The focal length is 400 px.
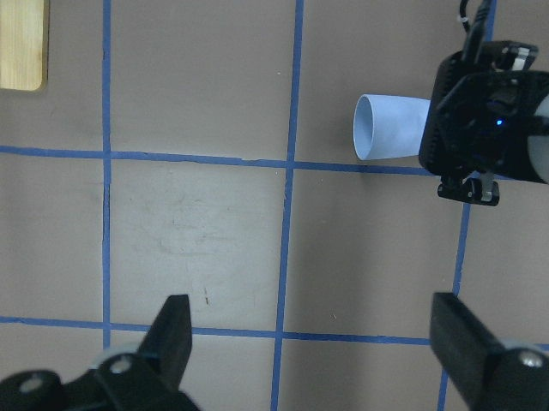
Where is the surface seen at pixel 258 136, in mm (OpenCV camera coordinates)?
(-24, -93, 526)

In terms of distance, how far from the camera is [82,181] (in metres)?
0.529

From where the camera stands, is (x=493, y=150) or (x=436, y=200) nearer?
(x=493, y=150)

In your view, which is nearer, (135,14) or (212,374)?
(135,14)

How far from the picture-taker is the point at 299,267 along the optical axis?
1.771ft

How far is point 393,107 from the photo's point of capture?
17.70 inches

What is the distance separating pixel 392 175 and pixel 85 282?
438 millimetres

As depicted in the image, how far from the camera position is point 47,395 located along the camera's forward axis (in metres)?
0.089

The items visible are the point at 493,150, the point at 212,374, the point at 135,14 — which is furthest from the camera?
the point at 212,374

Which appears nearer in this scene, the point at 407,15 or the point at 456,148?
the point at 456,148

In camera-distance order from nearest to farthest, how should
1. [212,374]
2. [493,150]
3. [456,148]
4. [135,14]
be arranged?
[493,150] → [456,148] → [135,14] → [212,374]

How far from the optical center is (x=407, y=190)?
53.3 cm

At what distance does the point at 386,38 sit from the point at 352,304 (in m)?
0.357

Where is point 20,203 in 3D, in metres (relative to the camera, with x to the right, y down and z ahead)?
(-0.343, -0.005, 0.531)

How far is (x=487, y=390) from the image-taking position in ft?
0.317

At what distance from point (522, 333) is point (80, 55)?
70.2 centimetres

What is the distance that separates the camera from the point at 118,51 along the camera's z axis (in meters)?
0.515

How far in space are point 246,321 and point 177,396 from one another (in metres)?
0.473

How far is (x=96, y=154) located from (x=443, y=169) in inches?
16.90

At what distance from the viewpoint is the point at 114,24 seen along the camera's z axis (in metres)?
0.512

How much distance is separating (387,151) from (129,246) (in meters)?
0.355

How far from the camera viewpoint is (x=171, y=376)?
0.379ft

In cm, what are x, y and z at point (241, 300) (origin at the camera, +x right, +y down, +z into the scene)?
(-4.8, 12.8, 54.3)
